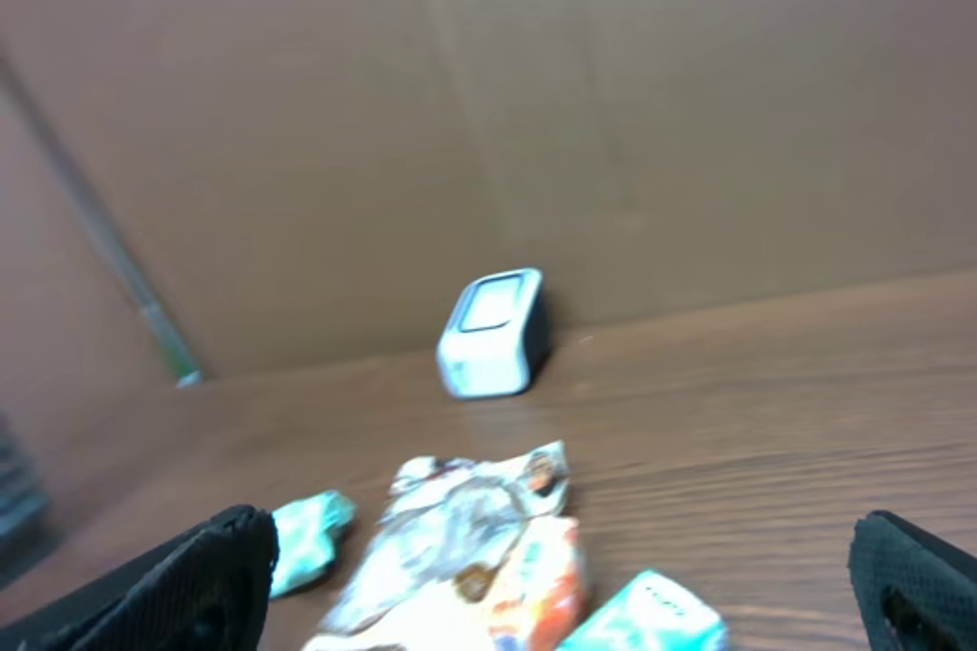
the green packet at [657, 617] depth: 27.3 centimetres
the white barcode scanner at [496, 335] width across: 11.6 centimetres
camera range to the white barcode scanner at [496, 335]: 57.3 centimetres
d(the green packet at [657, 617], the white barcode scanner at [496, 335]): 34.5 centimetres
